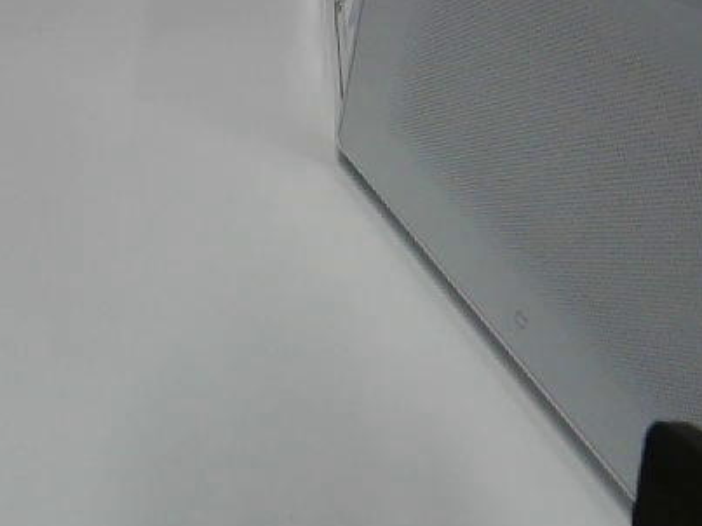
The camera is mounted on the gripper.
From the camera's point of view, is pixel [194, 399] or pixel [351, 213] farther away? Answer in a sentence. Comparing pixel [194, 399] and pixel [351, 213], the more distant object is pixel [351, 213].
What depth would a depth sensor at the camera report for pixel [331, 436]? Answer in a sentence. From the look of it, pixel [331, 436] is 38.0 centimetres from the camera.
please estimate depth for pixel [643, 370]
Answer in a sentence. Pixel [643, 370] appears at a camera distance of 35.0 centimetres.
